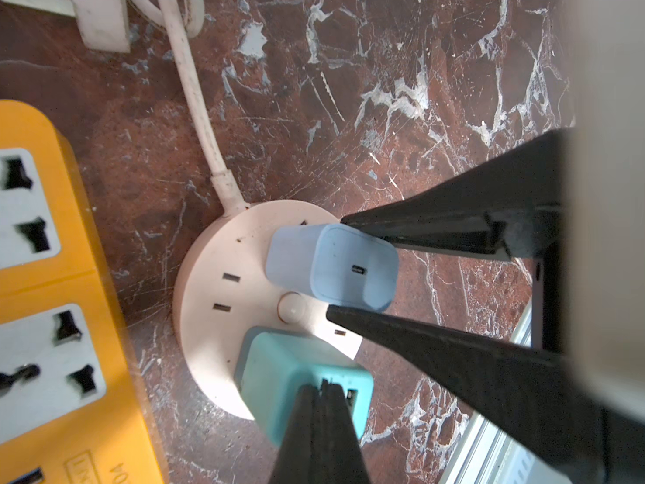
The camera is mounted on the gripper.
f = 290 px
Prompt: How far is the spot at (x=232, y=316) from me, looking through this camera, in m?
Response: About 0.130 metres.

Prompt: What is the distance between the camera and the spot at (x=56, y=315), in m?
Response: Maybe 0.099 metres.

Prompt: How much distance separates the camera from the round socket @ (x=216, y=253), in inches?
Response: Depth: 4.9 inches.

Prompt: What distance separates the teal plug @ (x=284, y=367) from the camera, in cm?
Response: Its depth is about 9.8 centimetres.

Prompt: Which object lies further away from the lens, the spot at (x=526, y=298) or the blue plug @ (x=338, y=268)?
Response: Looks like the spot at (x=526, y=298).

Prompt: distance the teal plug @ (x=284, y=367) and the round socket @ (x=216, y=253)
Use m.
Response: Approximately 0.055 metres.

